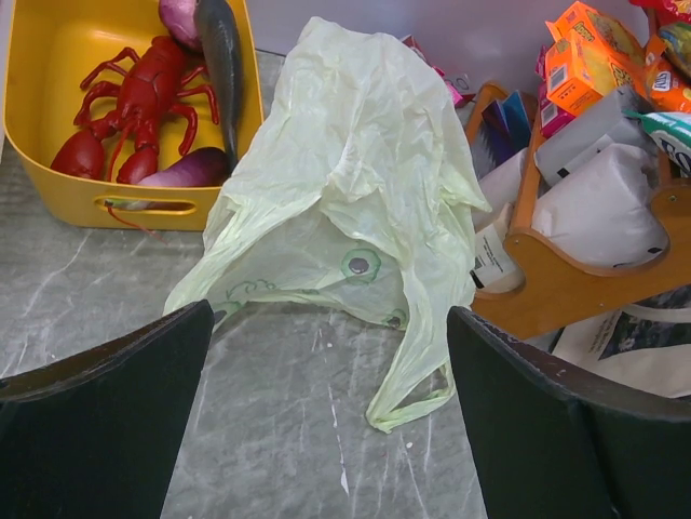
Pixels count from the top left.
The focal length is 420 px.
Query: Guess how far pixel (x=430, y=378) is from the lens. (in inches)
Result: 19.5 in.
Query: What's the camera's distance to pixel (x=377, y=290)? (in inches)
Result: 18.4 in.
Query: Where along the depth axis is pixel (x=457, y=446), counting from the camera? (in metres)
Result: 0.497 m.
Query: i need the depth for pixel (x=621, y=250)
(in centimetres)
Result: 42.0 cm.
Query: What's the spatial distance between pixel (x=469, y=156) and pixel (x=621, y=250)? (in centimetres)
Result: 18.3 cm.
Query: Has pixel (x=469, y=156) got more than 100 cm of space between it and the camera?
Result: No.
